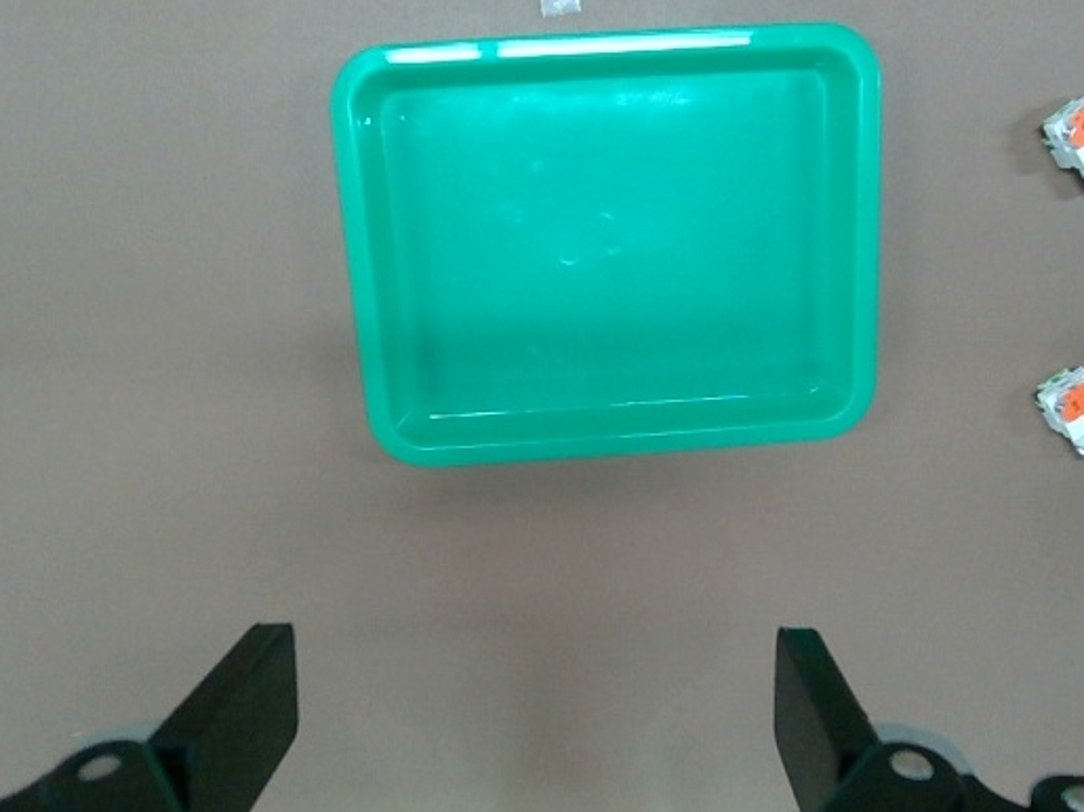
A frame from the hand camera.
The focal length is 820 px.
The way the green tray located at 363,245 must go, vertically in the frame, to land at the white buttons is down.
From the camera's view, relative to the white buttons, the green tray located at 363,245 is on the left.
